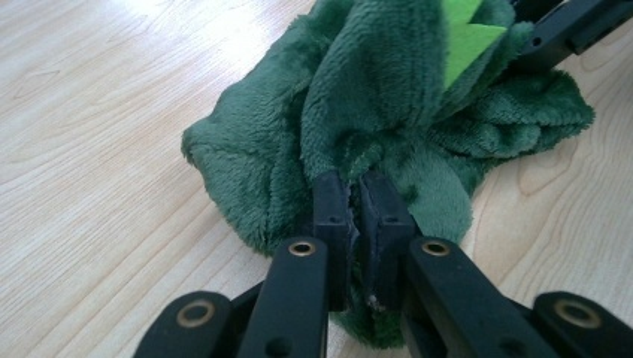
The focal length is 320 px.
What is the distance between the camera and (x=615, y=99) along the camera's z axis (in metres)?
0.171

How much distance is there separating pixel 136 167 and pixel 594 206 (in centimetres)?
22.3

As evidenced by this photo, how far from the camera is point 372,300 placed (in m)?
0.079

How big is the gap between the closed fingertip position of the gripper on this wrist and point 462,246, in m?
0.062

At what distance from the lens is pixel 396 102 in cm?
9.8

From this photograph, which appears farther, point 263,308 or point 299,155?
point 299,155

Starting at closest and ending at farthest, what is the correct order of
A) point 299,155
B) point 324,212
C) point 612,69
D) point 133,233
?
1. point 324,212
2. point 299,155
3. point 133,233
4. point 612,69

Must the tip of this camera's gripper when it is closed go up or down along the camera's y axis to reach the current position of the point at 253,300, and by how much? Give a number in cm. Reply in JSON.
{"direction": "down", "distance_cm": 1.9}

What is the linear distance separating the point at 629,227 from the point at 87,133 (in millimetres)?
276

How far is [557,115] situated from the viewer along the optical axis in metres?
0.120

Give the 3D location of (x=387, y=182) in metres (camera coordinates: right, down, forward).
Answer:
(0.021, 0.001, 0.093)

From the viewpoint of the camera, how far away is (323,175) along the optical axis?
0.099m

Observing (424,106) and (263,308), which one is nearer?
(263,308)

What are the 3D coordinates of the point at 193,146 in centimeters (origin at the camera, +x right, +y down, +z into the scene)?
(-4.0, -1.0, 10.5)

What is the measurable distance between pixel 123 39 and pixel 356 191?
0.744ft

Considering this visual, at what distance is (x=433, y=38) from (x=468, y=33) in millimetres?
13

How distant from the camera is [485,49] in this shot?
11.0 centimetres

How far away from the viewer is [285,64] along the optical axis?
4.28 inches

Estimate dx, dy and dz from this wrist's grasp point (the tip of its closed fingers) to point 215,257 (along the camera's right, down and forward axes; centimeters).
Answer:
(-5.5, 2.9, 3.2)

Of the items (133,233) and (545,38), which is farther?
(133,233)

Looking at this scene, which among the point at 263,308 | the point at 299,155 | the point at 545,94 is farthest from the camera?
the point at 545,94

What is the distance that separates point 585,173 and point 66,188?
260 millimetres

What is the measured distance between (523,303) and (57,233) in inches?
8.28

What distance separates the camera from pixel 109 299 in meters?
0.138

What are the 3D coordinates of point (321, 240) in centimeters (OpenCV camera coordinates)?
(0.2, 1.5, 7.7)

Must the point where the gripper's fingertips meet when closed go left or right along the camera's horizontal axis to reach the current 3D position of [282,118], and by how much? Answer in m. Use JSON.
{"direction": "left", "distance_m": 0.021}

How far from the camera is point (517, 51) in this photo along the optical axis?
0.393ft
